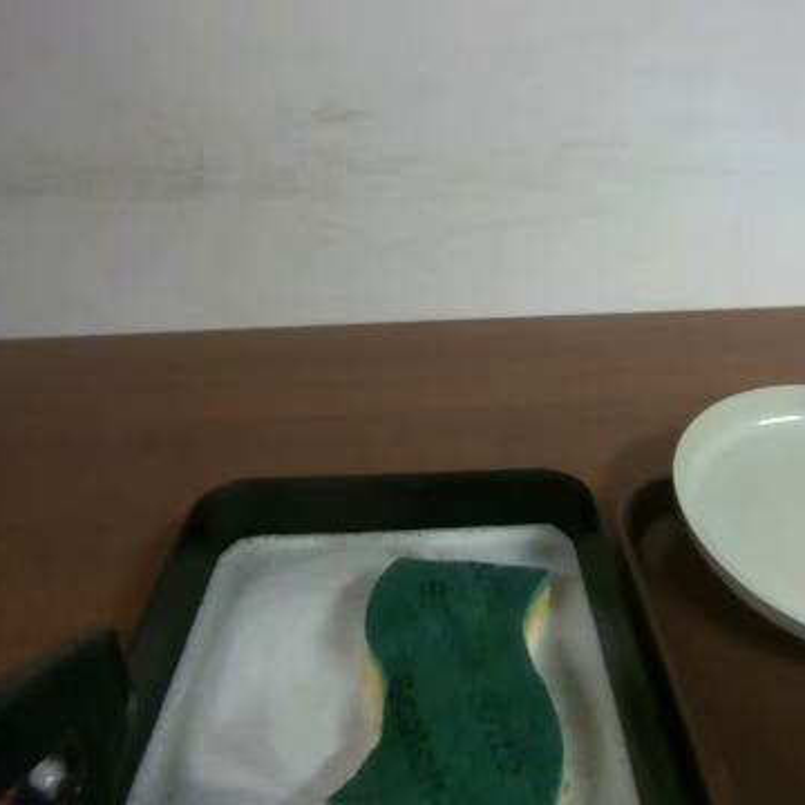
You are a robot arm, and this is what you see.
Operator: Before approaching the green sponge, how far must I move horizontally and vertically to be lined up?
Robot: 7 millimetres left, then 135 millimetres down
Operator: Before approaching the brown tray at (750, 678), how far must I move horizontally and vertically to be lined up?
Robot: 109 millimetres right, then 163 millimetres down
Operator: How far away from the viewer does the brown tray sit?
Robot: 302 millimetres
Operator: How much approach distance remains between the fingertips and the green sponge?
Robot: 93 millimetres
